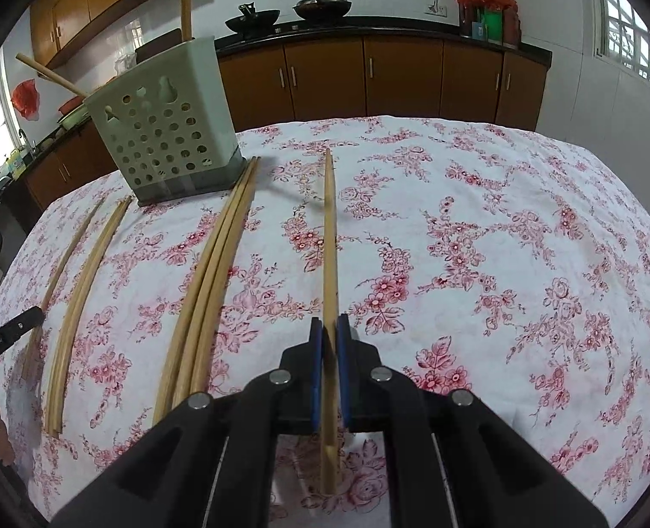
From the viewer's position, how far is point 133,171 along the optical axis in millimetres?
205

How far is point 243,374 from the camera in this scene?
120 mm

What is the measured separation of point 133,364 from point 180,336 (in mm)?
44

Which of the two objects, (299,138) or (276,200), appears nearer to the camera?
(276,200)

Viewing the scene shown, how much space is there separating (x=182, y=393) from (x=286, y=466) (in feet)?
0.206

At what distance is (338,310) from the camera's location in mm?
137

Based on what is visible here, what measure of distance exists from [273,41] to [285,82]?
0.239 m

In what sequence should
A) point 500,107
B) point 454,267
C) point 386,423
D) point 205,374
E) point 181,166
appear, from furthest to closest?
point 500,107 → point 181,166 → point 454,267 → point 205,374 → point 386,423

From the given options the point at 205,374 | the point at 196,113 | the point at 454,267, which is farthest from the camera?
the point at 196,113

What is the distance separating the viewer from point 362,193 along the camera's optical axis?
20.4 cm

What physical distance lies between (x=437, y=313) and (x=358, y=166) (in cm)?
15.8

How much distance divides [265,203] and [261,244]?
4.7 centimetres

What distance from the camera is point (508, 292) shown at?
131 millimetres

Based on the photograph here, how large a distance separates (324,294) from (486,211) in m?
0.148

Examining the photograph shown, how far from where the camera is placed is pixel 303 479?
8.6cm

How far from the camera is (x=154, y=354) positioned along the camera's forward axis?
0.420 ft

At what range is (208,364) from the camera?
123 millimetres

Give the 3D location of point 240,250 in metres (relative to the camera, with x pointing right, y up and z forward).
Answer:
(-0.058, 0.009, 0.175)

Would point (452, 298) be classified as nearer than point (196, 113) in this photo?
Yes

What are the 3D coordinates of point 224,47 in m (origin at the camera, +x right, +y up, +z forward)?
(-0.545, 1.152, 0.968)

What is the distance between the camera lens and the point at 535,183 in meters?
0.205

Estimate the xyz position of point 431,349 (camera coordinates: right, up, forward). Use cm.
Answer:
(5.3, -4.2, 11.9)
